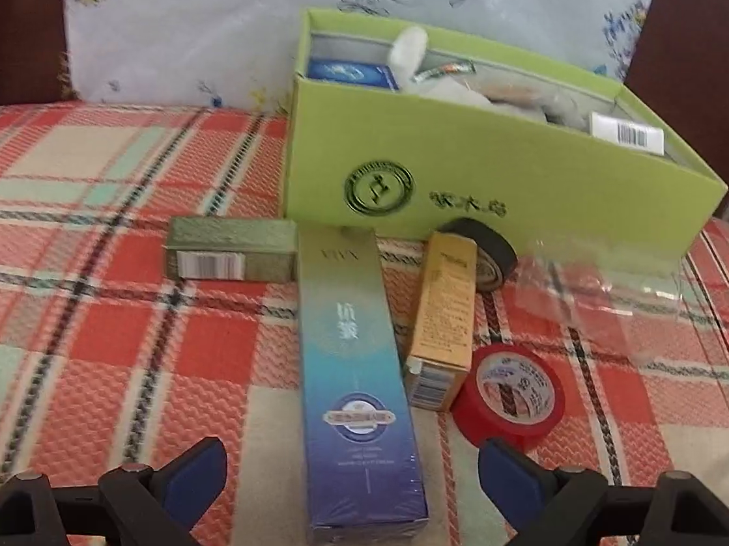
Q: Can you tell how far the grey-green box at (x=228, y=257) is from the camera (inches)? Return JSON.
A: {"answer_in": 8.4}
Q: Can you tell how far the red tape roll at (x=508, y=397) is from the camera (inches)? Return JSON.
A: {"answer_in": 7.7}
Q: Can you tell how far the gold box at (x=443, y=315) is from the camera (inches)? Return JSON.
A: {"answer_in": 7.6}
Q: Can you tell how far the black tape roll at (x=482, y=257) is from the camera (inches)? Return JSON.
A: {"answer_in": 9.3}
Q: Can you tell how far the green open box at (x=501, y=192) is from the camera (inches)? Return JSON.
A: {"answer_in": 9.6}
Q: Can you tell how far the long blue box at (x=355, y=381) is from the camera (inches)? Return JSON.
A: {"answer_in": 7.0}
